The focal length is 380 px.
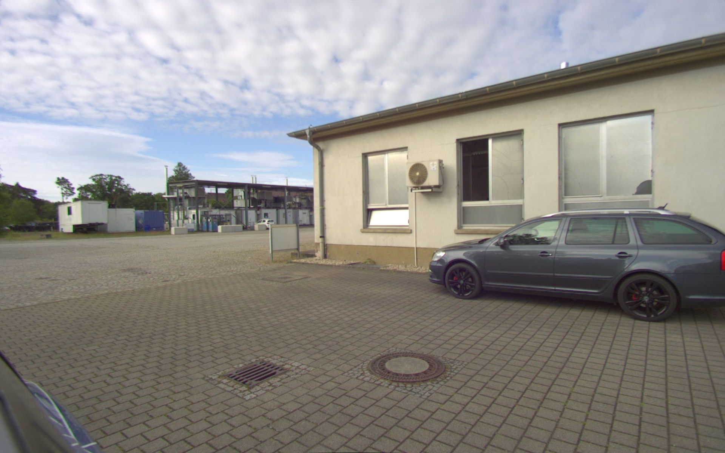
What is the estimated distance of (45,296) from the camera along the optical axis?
7.80 meters

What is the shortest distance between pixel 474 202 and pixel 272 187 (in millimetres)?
54897

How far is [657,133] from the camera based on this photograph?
23.3 feet

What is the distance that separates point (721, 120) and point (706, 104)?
0.36 meters

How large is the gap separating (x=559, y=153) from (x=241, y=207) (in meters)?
63.3

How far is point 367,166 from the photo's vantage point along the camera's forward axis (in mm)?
11353

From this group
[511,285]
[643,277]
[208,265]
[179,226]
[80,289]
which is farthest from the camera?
[179,226]

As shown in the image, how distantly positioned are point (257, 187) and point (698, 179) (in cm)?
5707

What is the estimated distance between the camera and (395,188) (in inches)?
429

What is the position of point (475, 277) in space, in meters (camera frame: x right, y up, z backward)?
(1.98, -0.85, -6.31)

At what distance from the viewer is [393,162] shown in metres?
10.9

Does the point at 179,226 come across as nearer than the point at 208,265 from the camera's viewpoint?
No

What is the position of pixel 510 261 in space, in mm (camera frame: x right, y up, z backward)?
(2454, -553, -6007)

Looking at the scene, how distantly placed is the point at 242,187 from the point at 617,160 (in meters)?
54.8

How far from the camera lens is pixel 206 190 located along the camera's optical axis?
56874mm

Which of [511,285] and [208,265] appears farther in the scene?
[208,265]

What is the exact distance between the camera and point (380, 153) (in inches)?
438

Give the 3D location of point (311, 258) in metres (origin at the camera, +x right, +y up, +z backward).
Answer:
(-1.65, -1.19, -13.79)

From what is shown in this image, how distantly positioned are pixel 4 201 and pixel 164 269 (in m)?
64.3

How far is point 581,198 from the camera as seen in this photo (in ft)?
26.2

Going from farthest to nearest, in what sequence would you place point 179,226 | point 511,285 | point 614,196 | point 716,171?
point 179,226, point 614,196, point 716,171, point 511,285

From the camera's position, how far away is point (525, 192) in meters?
8.59
